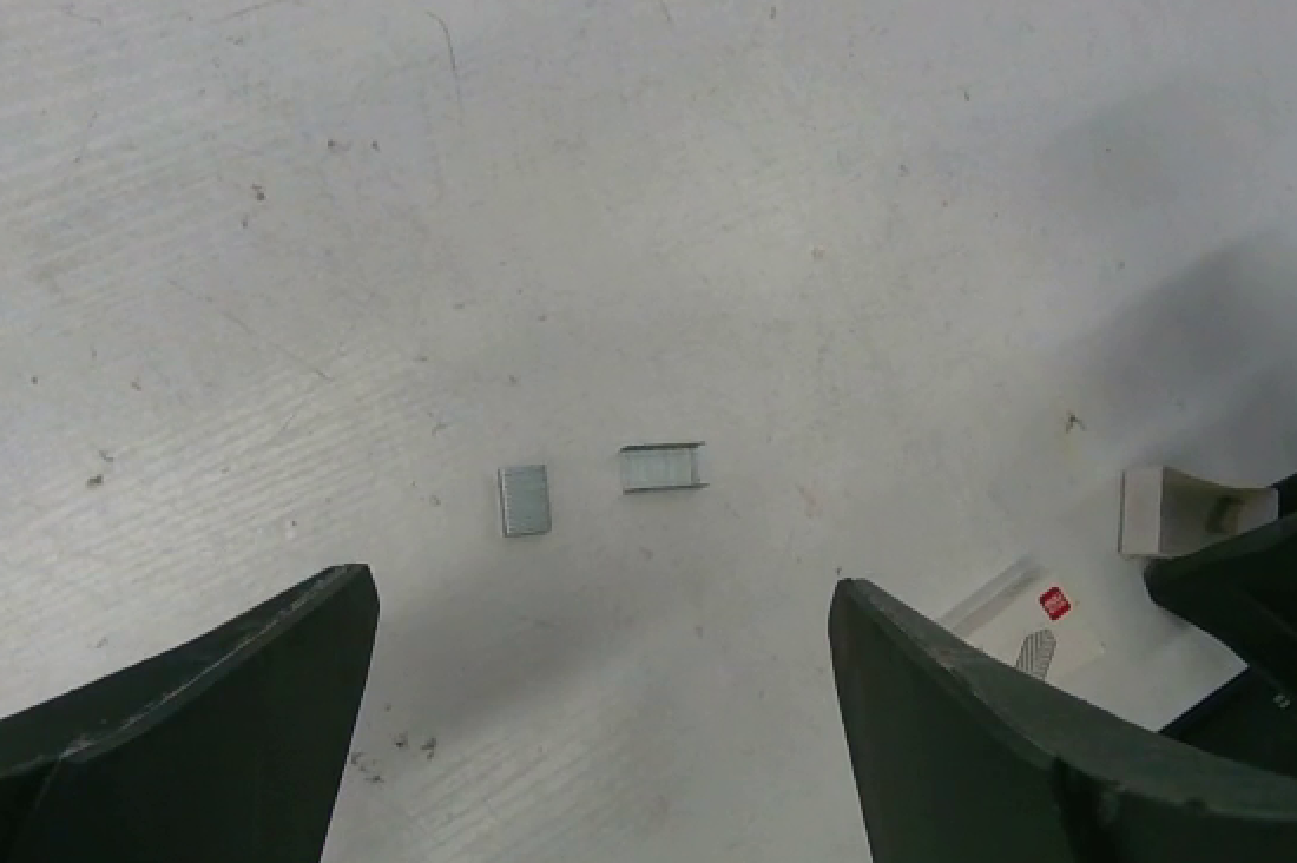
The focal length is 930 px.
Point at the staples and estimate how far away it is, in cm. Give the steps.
Location: (524, 501)
Endpoints: (522, 465), (527, 535)
Span in the image = sqrt((527 - 522)^2 + (535 - 465)^2) = 70 px
Actual span ≈ 1.9 cm
Depth = focal length * actual span / span in the image = 930 * 1.9 / 70 = 25.2 cm
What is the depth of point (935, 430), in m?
0.294
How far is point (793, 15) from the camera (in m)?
0.293
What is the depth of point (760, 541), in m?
0.276
